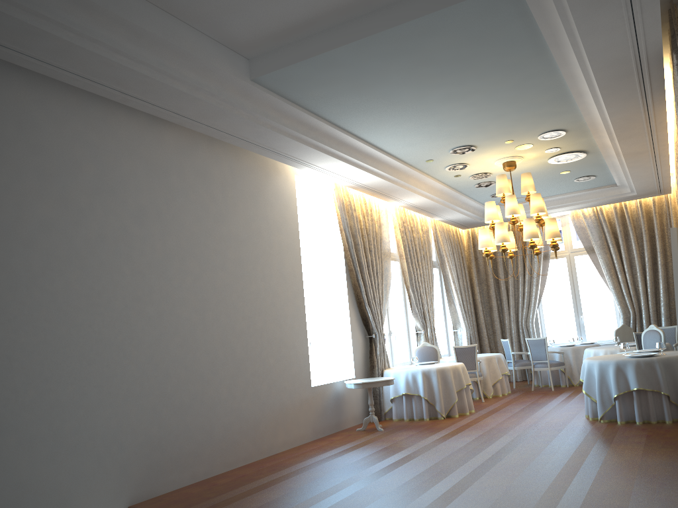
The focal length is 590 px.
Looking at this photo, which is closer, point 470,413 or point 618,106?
point 618,106

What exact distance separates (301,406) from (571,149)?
6.28 metres

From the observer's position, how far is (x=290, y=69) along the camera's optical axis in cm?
626

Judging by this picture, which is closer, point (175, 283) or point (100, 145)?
point (100, 145)

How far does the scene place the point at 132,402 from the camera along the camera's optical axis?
5950mm

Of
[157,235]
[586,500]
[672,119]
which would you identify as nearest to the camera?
[586,500]

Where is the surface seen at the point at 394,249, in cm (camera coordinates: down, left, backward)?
(-9, -122, -1280)

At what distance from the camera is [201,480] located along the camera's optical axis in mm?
6604

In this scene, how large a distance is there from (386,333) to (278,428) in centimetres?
424

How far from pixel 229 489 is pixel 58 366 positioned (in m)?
2.13

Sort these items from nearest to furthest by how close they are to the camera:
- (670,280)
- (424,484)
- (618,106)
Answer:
(424,484) < (618,106) < (670,280)

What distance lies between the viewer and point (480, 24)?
5.68 metres

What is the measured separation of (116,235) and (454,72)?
4124 millimetres

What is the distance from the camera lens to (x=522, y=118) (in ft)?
27.6

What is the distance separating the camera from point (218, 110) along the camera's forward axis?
6516 millimetres

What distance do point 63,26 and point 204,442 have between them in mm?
4525

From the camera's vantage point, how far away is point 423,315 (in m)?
12.5

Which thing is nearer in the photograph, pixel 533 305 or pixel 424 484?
pixel 424 484

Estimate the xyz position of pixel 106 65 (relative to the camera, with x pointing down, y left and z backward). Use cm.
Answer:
(-171, 210, -530)

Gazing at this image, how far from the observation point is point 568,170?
1160 cm

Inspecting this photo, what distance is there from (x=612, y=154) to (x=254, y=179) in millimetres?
6467

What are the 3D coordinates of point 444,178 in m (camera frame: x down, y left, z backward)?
(-1.45, -2.04, -11.36)

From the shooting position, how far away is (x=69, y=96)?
584 cm
